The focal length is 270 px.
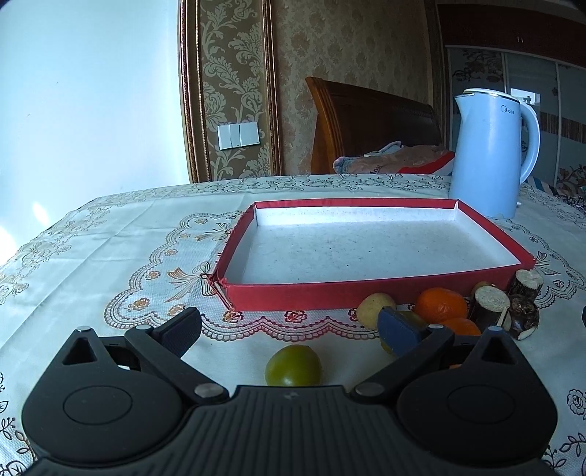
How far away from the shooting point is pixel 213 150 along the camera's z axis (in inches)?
36.07

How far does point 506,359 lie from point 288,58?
1335mm

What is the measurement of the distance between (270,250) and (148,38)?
87.8cm

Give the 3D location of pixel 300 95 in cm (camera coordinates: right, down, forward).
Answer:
(4.9, -70.0, 116.5)

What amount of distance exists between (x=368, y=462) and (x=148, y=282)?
0.947 feet

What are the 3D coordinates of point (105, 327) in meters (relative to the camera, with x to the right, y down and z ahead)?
(-0.170, 0.078, 0.203)

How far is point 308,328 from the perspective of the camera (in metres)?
0.21

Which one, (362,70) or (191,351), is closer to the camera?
(191,351)

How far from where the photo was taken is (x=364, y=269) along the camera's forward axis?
0.28 m

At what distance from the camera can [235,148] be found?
0.98m

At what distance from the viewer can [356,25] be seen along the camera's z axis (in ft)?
4.18

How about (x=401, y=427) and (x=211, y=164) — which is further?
(x=211, y=164)

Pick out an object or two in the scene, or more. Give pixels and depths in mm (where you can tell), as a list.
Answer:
- yellowish fruit (374,308)
- green fruit (294,365): 145 mm
- shallow red box (366,291): 209 mm

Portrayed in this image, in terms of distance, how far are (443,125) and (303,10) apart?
2373 mm

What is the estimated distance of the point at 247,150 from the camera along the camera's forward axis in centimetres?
101.2

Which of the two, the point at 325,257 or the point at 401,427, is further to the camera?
the point at 325,257

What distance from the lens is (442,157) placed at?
1.54 metres

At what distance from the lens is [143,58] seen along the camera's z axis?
2.151 ft
